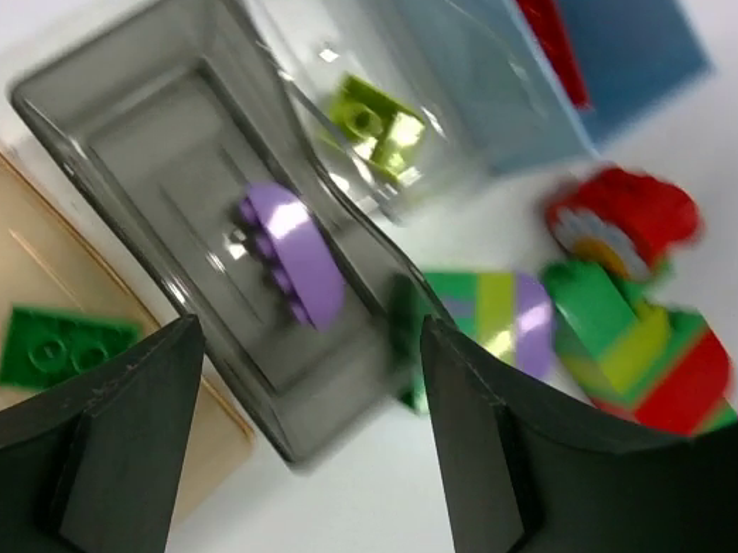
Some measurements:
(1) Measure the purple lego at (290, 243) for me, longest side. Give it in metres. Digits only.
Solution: 0.060
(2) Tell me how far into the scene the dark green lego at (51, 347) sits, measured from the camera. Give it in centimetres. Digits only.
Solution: 21.2
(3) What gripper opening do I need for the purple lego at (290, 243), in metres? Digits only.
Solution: 0.021
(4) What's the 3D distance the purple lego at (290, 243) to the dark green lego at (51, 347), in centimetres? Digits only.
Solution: 10.1
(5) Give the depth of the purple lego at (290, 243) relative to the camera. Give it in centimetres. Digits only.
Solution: 20.4
